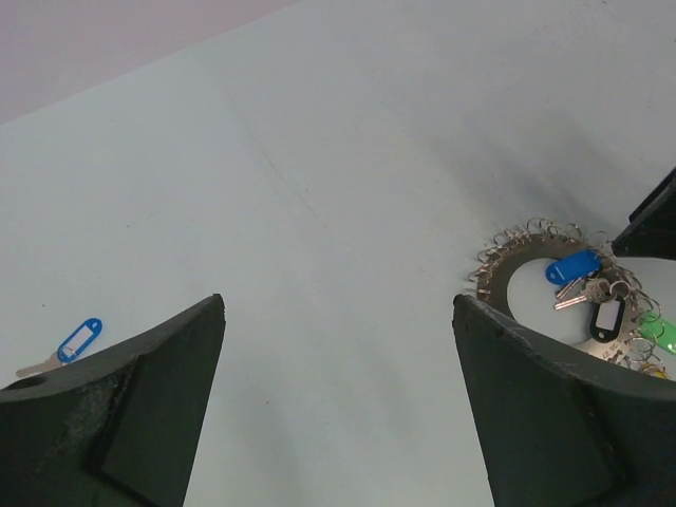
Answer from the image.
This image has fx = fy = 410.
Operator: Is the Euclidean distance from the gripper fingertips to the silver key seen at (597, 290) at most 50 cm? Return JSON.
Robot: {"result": true}
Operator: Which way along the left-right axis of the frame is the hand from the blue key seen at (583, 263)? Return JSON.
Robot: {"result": "left"}
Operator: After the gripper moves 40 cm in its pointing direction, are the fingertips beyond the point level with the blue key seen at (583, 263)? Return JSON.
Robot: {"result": true}
